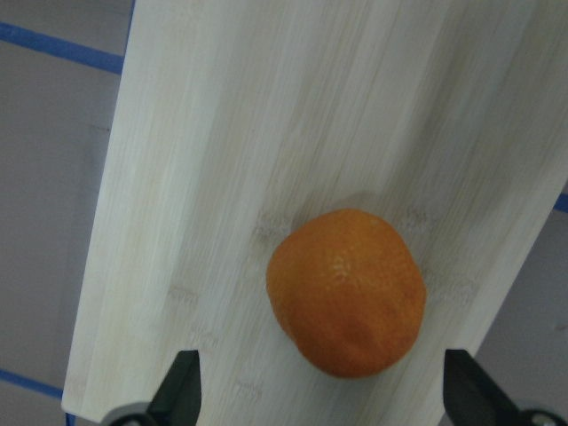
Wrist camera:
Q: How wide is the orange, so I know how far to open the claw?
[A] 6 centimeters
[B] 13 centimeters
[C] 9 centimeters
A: A
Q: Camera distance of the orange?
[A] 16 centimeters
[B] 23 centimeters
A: A
